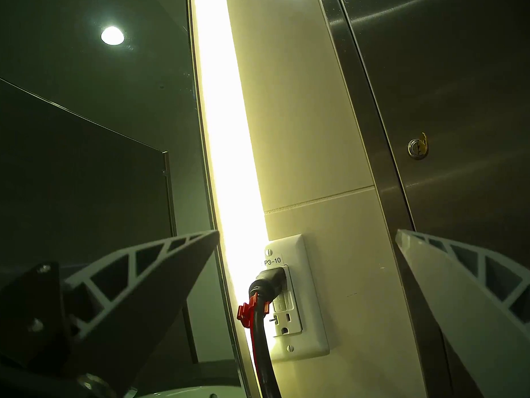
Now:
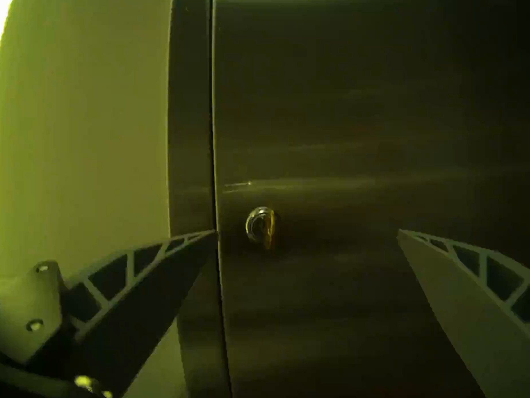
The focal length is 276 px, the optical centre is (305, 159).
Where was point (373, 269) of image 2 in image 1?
[491, 166]
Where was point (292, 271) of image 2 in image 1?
[441, 173]
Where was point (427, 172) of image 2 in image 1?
[510, 103]
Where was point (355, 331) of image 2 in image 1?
[490, 207]
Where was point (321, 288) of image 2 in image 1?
[460, 181]
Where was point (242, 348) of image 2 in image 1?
[422, 221]
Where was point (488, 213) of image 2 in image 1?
out of view
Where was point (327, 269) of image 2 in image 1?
[461, 169]
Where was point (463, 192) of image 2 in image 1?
out of view
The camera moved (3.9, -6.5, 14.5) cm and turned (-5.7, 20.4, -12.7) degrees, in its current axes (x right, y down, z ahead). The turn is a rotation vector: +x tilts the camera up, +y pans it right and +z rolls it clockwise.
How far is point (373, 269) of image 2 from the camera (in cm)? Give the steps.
Same point in image 1: (491, 166)
Lens distortion: too large to triangulate
Estimated depth ≈ 18.1 cm
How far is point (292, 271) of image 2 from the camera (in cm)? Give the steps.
Same point in image 1: (441, 173)
Lens distortion: small
Without the rotation = (441, 173) rotated by (5.7, -20.4, 12.7) degrees = (331, 162)
Disparity in y = 162 - 271 = -109 px
Pixels from centre = 162 - 159 = 3 px
Depth = (focal length * move down - pixels from centre * move ahead) / disparity = (276 * (-6.5) - 3 * 14.5) / (-109) = (-1794 - 43.5) / (-109) = -1837.5 / (-109) = 16.9 cm
